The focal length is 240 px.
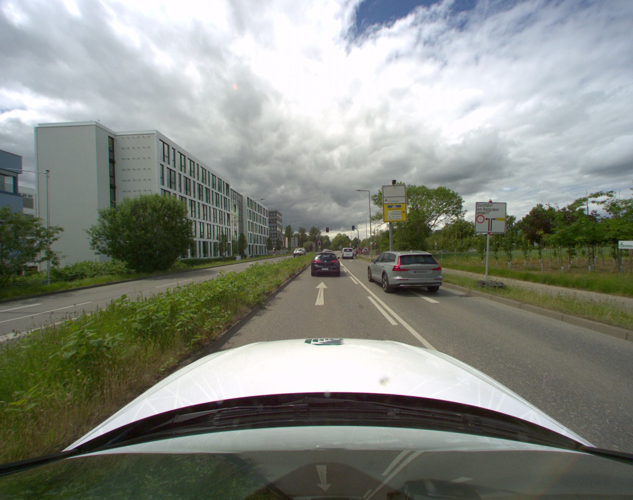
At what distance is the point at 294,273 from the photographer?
13.6 meters

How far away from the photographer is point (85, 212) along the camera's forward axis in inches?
1199

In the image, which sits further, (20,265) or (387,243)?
(387,243)

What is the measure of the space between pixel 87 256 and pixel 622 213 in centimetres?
5312

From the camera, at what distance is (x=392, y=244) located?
39837 millimetres

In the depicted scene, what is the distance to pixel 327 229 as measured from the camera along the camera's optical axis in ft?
183

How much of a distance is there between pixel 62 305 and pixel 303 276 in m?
9.58

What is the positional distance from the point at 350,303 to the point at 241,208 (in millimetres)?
68539

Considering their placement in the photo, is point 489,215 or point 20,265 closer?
point 489,215

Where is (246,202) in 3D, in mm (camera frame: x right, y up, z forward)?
(-21959, 13476, 69492)

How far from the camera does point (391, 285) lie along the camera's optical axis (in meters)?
7.79

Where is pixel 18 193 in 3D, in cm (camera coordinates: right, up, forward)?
(-2376, 429, 1862)

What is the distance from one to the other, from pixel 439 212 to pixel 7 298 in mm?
41664

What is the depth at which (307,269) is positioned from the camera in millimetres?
18501

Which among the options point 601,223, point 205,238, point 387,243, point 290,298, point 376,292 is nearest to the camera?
point 290,298

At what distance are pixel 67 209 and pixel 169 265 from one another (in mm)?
25493

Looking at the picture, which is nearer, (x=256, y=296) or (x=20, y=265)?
(x=256, y=296)

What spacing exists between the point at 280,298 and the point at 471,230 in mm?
6600

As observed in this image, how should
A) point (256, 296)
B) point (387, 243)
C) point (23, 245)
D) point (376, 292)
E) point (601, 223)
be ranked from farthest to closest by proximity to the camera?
1. point (387, 243)
2. point (601, 223)
3. point (23, 245)
4. point (376, 292)
5. point (256, 296)

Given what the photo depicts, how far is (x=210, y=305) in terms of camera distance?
466 centimetres

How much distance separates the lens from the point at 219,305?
496 cm

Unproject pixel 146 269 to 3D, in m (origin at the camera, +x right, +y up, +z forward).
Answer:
(-12.44, -1.49, 16.90)

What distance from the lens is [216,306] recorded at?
443 cm
